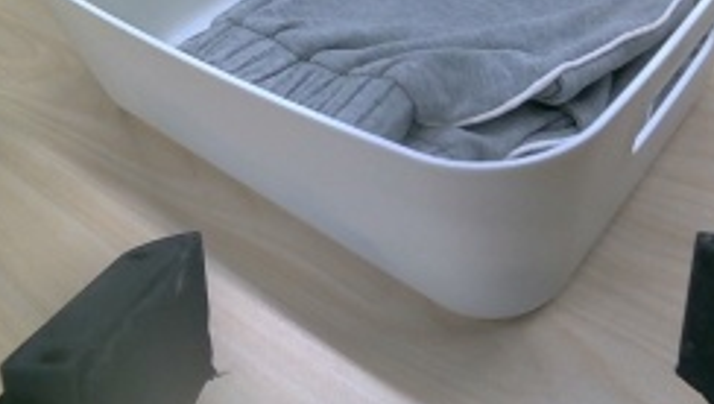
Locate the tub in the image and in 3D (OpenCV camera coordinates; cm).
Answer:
(431, 221), at (2.1, 0.5, 17.8)

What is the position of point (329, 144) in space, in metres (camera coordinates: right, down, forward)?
(-0.007, -0.016, 0.179)

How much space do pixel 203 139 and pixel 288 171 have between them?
63mm

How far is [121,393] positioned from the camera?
72 mm

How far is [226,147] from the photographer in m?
0.251

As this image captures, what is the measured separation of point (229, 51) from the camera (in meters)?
0.273

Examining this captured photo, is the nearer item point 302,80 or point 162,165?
point 302,80

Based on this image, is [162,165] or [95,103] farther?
[95,103]

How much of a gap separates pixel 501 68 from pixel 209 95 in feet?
0.344

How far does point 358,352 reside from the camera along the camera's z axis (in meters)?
0.230

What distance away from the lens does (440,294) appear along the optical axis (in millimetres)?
221

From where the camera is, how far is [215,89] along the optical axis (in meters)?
0.201

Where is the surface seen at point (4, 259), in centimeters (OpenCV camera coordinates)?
(-15.5, 2.5, 28.8)

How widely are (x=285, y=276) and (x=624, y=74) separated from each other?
157 millimetres

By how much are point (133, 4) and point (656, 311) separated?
0.964ft

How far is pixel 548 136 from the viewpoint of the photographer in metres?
0.237

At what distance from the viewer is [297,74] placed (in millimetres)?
261

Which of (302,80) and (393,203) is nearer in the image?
(393,203)
